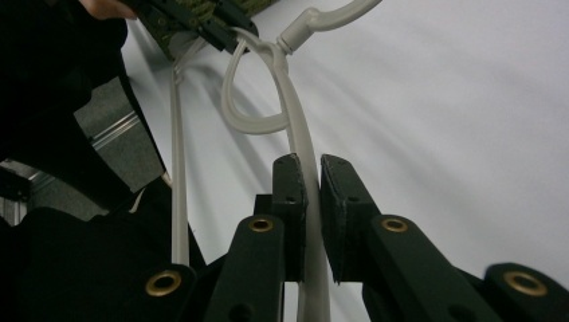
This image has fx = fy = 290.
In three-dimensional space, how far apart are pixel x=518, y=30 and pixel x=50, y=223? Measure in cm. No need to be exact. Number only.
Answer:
52
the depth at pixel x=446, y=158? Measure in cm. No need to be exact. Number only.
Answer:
22
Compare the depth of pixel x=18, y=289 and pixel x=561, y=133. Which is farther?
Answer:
pixel x=18, y=289
